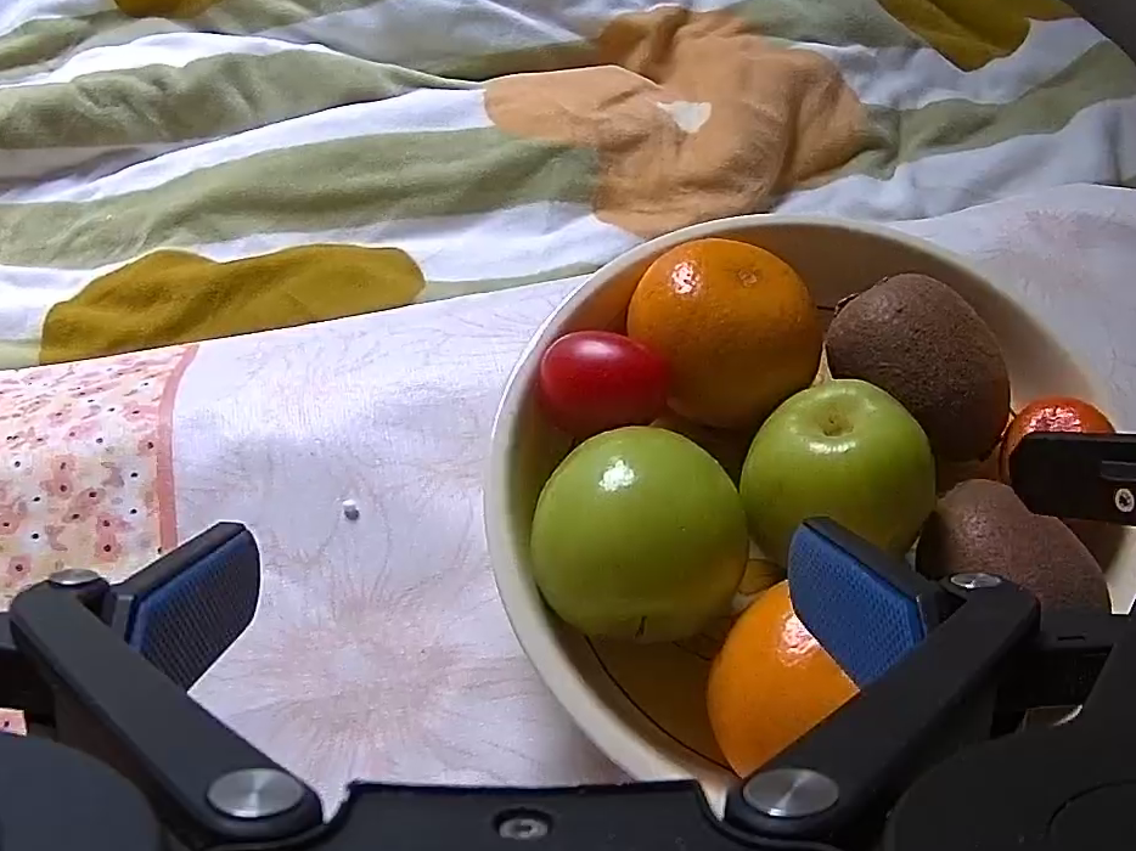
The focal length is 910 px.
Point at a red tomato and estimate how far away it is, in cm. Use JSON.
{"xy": [595, 381], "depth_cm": 24.4}
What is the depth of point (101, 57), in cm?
69.9
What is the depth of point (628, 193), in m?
0.603
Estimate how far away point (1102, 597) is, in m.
0.203
